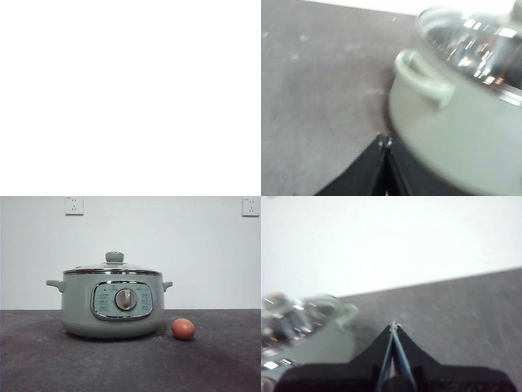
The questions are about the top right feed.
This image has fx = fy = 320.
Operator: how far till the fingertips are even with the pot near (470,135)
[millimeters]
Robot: 149
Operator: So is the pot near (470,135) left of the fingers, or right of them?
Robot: right
